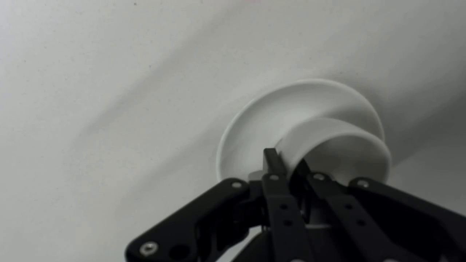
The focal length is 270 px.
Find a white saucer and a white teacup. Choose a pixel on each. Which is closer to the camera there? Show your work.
White saucer: pixel (244, 131), depth ≈ 18.9 cm
White teacup: pixel (309, 132), depth ≈ 16.1 cm
Depths: 16.1 < 18.9
Closer to the camera: white teacup
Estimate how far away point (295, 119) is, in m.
0.190
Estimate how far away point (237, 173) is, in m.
0.198
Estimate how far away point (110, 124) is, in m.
0.186
